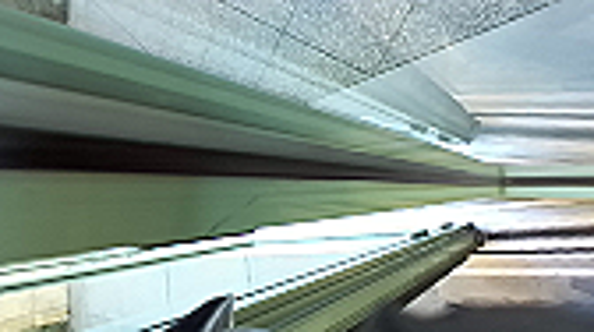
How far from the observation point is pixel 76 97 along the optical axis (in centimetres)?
15.7

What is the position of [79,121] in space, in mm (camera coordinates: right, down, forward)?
(-108, -22, 159)

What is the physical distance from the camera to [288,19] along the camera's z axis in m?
1.30

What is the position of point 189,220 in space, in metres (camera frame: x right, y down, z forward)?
(-0.062, 0.032, 0.185)

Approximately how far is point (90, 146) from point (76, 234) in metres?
0.04

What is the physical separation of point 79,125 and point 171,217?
65 millimetres

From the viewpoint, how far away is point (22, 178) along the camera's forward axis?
5.28 inches

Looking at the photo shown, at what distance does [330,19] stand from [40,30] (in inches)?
46.12

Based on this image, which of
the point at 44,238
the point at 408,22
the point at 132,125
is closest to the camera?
the point at 44,238

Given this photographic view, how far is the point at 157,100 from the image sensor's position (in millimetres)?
185

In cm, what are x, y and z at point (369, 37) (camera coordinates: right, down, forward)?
(26.1, -46.4, 114.6)

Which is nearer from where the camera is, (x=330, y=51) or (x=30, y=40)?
(x=30, y=40)

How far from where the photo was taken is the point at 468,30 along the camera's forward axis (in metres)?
0.91

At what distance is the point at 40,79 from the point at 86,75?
0.02 metres

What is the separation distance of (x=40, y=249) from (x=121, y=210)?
36mm

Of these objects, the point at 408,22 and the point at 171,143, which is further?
the point at 408,22

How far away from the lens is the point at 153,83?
183mm

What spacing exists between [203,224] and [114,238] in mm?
46

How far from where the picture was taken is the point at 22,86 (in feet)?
0.46

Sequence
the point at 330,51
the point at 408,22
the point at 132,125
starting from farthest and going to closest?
the point at 330,51 → the point at 408,22 → the point at 132,125

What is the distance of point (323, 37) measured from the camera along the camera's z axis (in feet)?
4.12

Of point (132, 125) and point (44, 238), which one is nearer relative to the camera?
point (44, 238)

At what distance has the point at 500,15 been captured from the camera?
830mm
